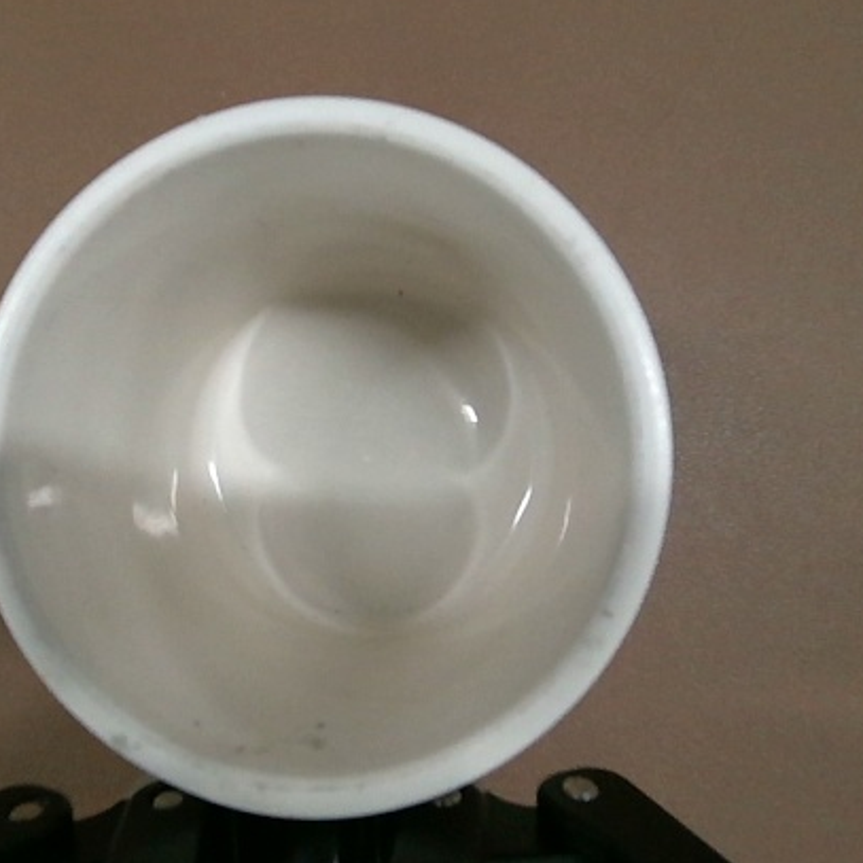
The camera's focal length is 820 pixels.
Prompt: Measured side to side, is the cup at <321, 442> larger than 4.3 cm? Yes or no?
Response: yes

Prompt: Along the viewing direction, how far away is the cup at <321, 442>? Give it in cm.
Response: 18.8 cm

